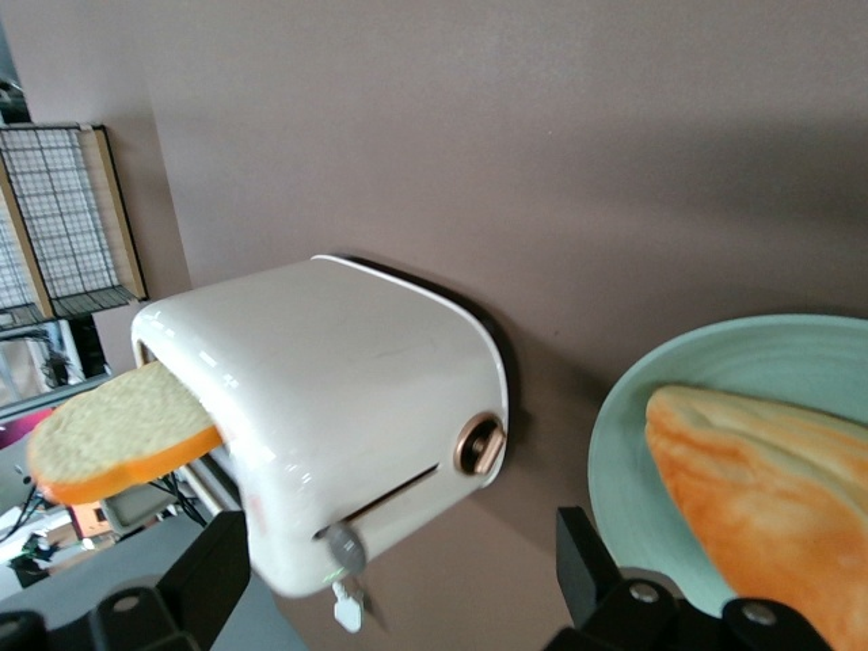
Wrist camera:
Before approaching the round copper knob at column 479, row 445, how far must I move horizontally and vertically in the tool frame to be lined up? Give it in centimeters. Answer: Move the gripper 3.1 cm to the right and 3.2 cm down.
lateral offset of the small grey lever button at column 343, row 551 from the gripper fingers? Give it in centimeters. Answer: Just about 3.2 cm to the left.
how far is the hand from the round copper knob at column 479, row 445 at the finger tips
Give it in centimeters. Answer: Looks like 14.5 cm.
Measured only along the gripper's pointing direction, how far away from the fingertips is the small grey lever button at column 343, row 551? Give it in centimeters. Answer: Still 6.5 cm.
